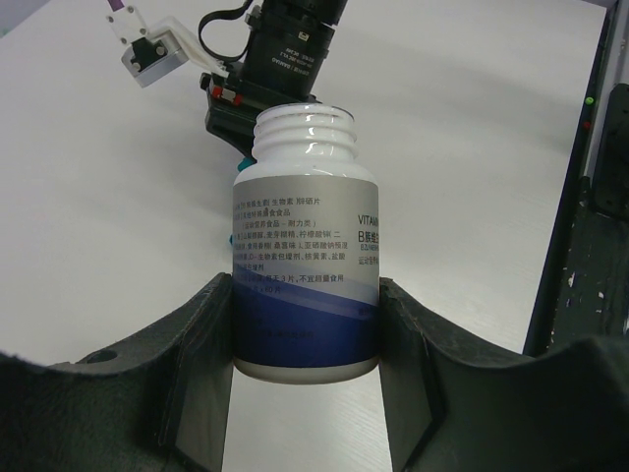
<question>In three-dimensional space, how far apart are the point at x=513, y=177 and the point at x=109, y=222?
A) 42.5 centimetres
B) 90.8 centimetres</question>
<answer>A</answer>
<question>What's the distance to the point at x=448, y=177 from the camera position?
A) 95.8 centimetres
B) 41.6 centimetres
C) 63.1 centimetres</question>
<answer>B</answer>
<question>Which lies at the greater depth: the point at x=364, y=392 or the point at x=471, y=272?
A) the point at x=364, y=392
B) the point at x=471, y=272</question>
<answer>B</answer>
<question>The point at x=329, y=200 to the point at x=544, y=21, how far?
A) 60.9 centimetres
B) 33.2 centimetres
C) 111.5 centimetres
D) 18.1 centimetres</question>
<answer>A</answer>
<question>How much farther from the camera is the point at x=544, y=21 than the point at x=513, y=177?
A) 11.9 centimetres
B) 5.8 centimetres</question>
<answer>A</answer>
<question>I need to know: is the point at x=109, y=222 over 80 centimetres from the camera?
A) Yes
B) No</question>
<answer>B</answer>
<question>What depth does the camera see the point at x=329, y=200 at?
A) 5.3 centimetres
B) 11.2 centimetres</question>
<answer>B</answer>
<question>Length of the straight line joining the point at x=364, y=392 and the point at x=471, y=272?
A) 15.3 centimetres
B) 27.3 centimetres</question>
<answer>A</answer>
